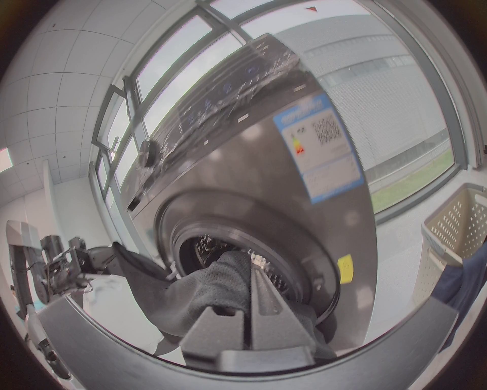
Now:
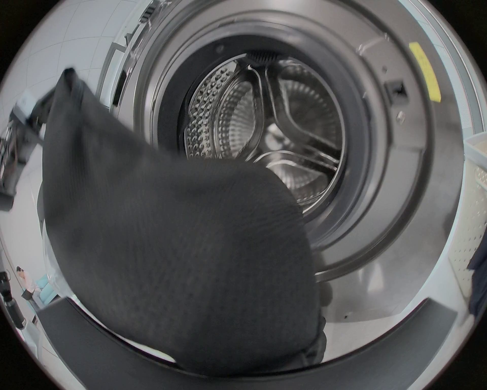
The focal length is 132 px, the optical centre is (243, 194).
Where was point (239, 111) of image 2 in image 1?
hidden
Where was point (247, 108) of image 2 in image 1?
hidden
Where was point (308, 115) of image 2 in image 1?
hidden
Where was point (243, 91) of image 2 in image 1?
hidden
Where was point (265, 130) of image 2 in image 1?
hidden
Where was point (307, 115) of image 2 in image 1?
hidden
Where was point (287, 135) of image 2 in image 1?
hidden
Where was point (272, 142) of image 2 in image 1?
hidden
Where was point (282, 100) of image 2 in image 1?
hidden
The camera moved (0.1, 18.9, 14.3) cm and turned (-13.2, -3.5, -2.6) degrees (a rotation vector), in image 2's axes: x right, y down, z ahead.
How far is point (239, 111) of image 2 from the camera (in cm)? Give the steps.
In image 1: hidden, so can't triangulate
Depth by eye ~ 40.9 cm
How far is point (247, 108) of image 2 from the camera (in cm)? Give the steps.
In image 1: hidden, so can't triangulate
Depth by eye ~ 38.7 cm
